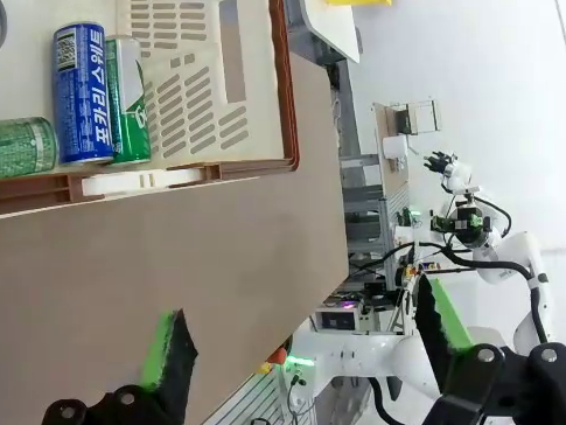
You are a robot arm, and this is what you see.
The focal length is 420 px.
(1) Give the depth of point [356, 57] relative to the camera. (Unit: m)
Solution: approx. 1.52 m
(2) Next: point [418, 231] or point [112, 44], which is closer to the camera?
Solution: point [112, 44]
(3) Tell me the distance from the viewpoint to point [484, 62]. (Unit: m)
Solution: approx. 3.79 m
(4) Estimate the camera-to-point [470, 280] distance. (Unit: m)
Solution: approx. 3.53 m
